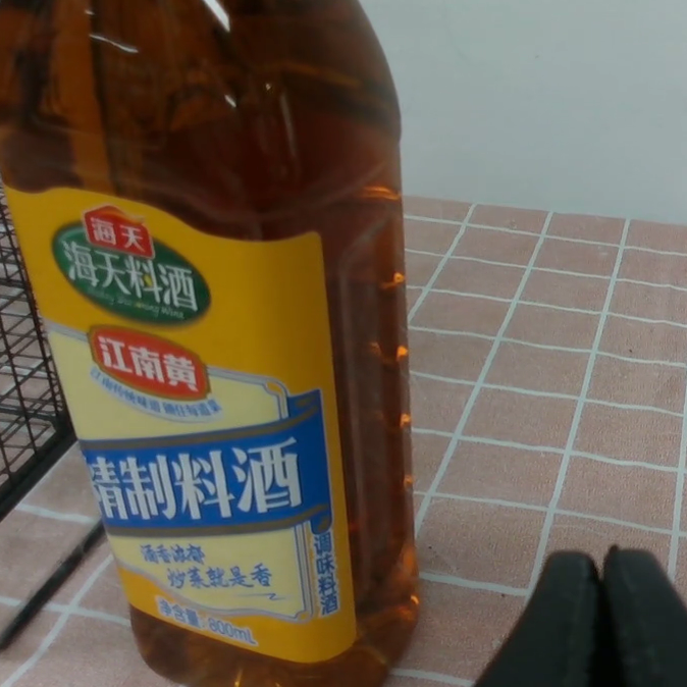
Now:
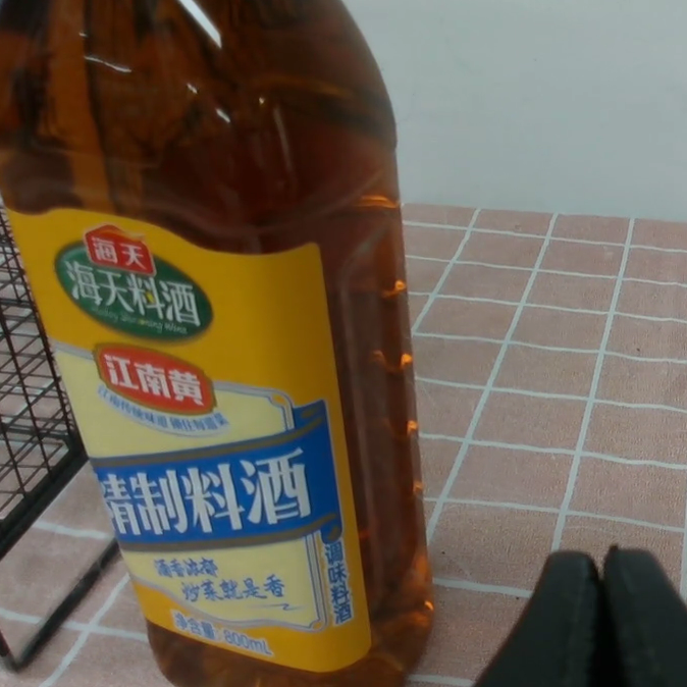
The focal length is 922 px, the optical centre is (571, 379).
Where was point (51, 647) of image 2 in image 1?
[31, 629]
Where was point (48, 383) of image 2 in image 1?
[37, 364]
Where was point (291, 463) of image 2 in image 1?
[283, 452]
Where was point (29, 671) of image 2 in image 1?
[7, 653]
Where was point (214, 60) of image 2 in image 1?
[227, 44]
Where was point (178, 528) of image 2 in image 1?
[166, 514]
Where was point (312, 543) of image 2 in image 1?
[301, 533]
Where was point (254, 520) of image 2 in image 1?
[243, 508]
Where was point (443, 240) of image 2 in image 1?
[438, 234]
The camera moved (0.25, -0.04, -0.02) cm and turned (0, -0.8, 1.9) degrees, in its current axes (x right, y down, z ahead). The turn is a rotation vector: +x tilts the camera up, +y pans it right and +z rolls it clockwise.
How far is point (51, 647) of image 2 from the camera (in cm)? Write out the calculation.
In image 1: (31, 629)
Lens distortion: small
Corrected for the turn = (31, 629) rotated by (0, 0.8, -1.9) degrees = (57, 644)
Disparity in x = 57 - 51 = 6 px, too small to triangulate
Depth ≈ 31.9 cm
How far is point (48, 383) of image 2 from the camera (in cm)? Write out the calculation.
In image 1: (37, 364)
Lens distortion: small
Corrected for the turn = (37, 364) rotated by (0, 0.8, -1.9) degrees = (54, 381)
Disparity in x = 54 - 48 = 6 px, too small to triangulate
Depth ≈ 43.5 cm
